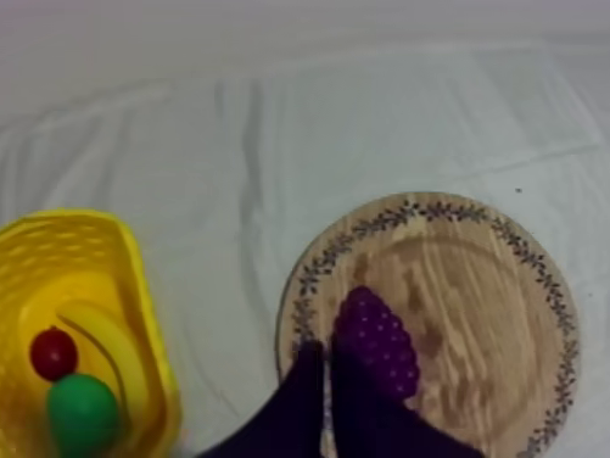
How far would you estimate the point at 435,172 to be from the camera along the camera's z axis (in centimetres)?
55.3

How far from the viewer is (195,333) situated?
1.479 ft

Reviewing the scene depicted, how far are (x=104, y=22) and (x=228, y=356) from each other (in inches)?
15.42

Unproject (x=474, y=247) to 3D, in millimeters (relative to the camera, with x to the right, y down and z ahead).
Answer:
(185, 21, 494)

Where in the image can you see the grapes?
(378, 341)

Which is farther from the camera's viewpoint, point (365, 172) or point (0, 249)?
point (365, 172)

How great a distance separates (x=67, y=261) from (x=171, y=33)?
0.953 feet

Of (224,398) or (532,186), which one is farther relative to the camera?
(532,186)

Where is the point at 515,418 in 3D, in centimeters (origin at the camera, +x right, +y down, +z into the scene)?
(21.3, 19.3, 41.6)

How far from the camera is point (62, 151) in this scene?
1.745 ft

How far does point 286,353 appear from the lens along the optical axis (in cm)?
44.1

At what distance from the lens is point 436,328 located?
1.509 ft

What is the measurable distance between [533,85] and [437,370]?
0.45 meters

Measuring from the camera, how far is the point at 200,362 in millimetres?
439

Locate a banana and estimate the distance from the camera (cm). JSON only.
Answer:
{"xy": [113, 347], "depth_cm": 41.4}

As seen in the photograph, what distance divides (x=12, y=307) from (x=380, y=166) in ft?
1.43

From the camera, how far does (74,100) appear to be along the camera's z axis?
0.55m

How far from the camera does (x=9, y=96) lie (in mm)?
498

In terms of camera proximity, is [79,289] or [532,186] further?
[532,186]
